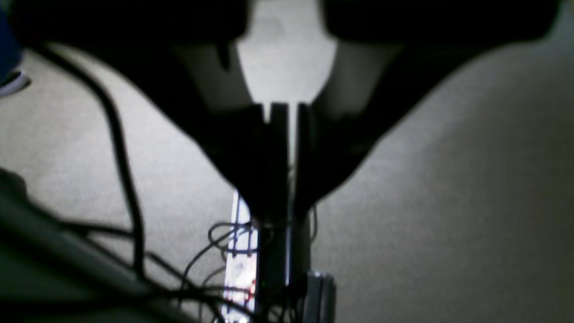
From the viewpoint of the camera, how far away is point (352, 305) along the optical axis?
608 mm

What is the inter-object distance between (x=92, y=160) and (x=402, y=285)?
3.504 ft

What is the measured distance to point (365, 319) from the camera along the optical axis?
0.590 meters

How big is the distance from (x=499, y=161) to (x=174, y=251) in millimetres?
913

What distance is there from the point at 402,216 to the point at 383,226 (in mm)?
58

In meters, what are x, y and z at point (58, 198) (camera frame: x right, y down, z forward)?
(-0.734, 0.121, 0.929)

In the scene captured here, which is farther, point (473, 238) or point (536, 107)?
point (536, 107)

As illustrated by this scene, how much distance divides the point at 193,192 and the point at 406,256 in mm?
589

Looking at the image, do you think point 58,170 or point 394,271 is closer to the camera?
point 394,271

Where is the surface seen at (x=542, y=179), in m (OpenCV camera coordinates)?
(0.667, 0.050, 0.767)

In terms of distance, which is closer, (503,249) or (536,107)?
(503,249)

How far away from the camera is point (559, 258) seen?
25.11 inches

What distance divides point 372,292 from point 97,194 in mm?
876

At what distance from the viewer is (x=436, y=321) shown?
0.579 m

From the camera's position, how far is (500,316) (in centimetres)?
57.8

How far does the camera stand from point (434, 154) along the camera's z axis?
84.6 centimetres

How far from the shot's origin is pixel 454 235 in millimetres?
688

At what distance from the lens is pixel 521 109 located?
0.926m

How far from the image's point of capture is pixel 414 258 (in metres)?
0.660

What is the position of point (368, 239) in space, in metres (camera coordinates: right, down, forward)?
(0.204, 0.198, 0.696)

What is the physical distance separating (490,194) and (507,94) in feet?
1.396
